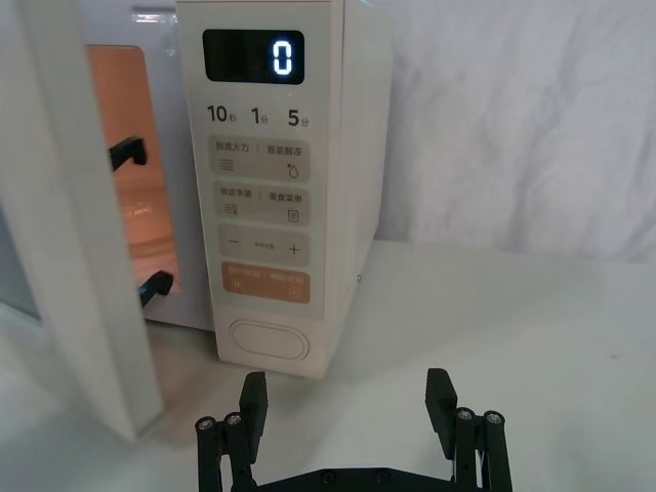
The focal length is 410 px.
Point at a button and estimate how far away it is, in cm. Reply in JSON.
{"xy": [269, 339], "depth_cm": 27.5}
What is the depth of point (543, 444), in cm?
25.7
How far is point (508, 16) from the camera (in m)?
0.461
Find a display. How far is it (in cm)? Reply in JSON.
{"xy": [253, 54], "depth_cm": 19.6}
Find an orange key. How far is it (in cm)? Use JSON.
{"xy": [265, 281], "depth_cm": 25.4}
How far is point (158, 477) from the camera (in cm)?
22.9
